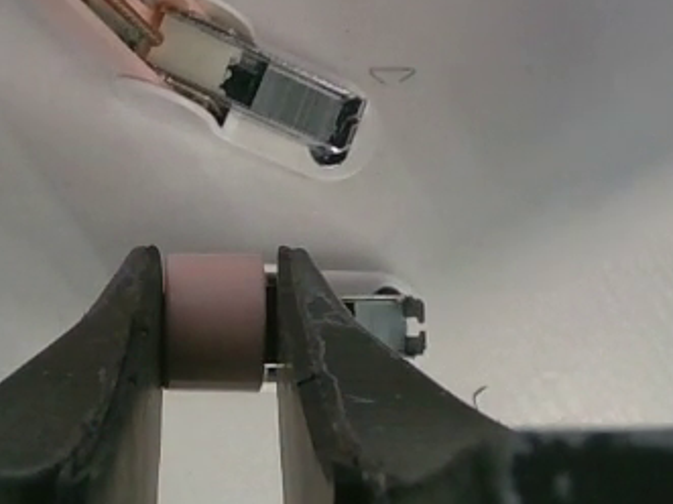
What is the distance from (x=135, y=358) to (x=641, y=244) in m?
0.18

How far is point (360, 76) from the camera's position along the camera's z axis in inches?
9.11

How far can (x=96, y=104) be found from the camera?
214 mm

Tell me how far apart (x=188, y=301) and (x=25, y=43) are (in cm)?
11.3

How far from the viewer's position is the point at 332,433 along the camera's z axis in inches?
3.19

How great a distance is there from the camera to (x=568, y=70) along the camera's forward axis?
24.6cm

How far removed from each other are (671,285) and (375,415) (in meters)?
0.19

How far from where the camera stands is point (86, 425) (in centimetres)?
7.9

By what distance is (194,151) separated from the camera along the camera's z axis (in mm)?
219

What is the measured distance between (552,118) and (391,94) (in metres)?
0.05

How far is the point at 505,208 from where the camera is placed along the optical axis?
0.24 m

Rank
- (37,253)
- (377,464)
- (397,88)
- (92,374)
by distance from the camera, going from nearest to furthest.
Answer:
1. (377,464)
2. (92,374)
3. (37,253)
4. (397,88)

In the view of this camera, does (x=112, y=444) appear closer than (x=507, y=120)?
Yes

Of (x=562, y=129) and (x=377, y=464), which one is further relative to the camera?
(x=562, y=129)

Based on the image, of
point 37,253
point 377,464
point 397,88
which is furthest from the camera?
point 397,88

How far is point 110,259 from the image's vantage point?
213 millimetres

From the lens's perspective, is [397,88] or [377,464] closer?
[377,464]

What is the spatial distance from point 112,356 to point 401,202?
0.471 feet

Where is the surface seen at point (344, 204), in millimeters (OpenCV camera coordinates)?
(2, -13, 229)

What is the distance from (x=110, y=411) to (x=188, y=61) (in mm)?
130

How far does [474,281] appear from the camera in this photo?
237mm

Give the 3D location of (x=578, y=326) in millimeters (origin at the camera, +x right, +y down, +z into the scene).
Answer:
(63, 19, 243)

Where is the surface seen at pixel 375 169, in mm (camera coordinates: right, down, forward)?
(10, -22, 231)
